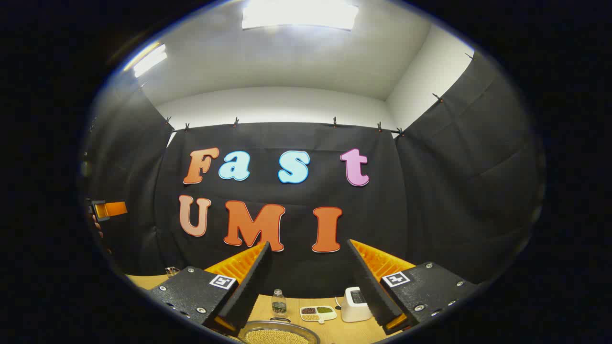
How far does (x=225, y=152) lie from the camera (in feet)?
2.856

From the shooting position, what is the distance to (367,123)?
5.979ft

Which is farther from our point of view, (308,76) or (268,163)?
(308,76)

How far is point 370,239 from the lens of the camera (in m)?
0.686

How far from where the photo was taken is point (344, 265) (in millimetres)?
641

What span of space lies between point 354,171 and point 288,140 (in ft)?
1.458

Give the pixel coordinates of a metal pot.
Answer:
[296,328]

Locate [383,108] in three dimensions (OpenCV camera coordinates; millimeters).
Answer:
(1170, -1170, 1920)

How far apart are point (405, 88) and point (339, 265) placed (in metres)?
2.263

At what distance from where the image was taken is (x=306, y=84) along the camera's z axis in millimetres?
1842

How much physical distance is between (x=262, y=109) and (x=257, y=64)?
0.755 meters

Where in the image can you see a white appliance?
(356,303)

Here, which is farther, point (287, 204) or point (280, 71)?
point (280, 71)

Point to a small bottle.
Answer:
[278,302]

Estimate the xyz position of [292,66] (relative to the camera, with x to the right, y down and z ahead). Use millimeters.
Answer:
(-191, -1599, 1484)

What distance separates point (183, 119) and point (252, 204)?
198.4cm

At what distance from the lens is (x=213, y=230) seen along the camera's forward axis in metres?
0.686

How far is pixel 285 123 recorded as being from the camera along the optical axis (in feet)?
3.130

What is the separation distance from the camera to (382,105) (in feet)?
6.344

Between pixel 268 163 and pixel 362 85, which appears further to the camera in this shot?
pixel 362 85
